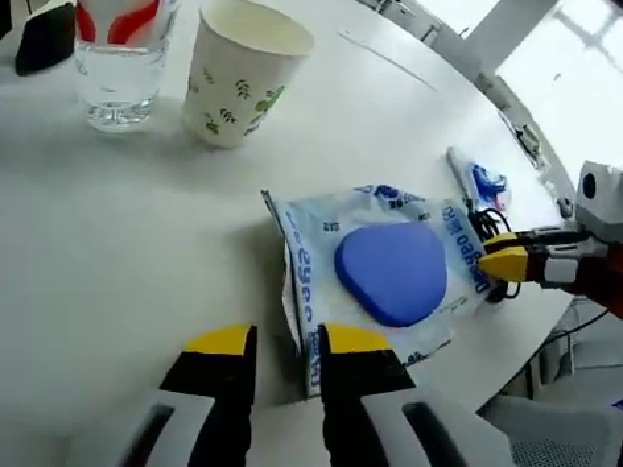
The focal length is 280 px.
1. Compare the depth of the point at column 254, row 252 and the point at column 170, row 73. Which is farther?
the point at column 170, row 73
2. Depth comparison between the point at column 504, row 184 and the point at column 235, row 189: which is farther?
the point at column 504, row 184
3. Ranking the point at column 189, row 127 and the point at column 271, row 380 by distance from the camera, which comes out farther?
the point at column 189, row 127
